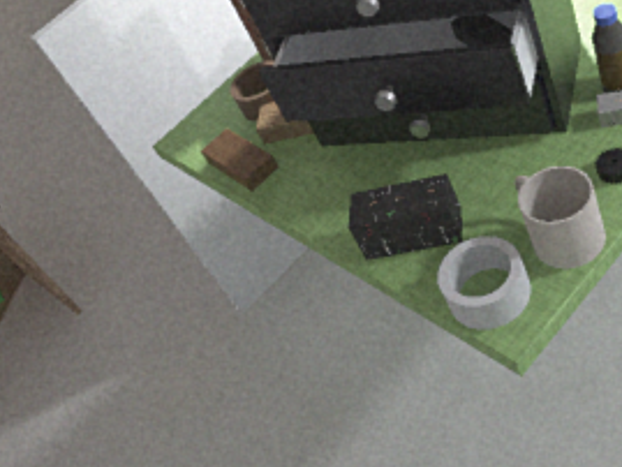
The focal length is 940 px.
which nearer the bottle @ <613, 49> or the block @ <239, 160>: the bottle
the point at <558, 179> z-depth: 1.115 meters
range the bottle @ <613, 49> to the block @ <239, 160>: 0.569 meters
distance from camera to the point at <350, 114>: 1.246 meters
the point at <509, 54> distance from viewpoint: 1.080 meters
the point at <153, 24> farther than the point at <618, 234> by: 0.592 meters
